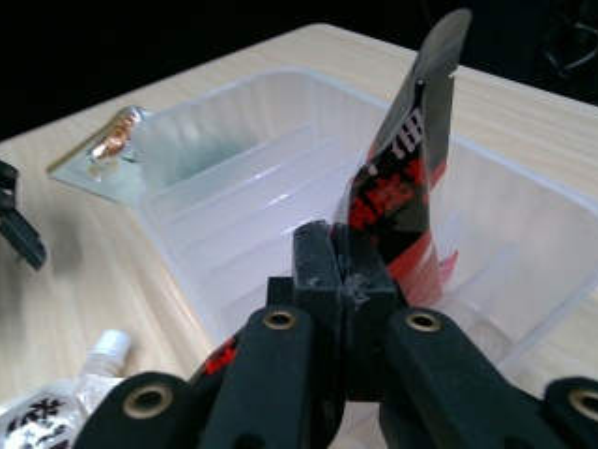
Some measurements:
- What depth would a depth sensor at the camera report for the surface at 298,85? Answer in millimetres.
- 287 millimetres
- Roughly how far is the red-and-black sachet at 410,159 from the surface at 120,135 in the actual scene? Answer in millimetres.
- 374 millimetres
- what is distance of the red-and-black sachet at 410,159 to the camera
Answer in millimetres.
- 97 millimetres
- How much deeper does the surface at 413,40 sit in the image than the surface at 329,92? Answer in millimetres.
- 1151 millimetres
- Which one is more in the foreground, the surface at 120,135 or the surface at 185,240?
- the surface at 185,240
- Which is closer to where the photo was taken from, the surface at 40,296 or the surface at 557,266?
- the surface at 557,266
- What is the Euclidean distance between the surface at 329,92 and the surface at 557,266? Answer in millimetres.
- 165 millimetres
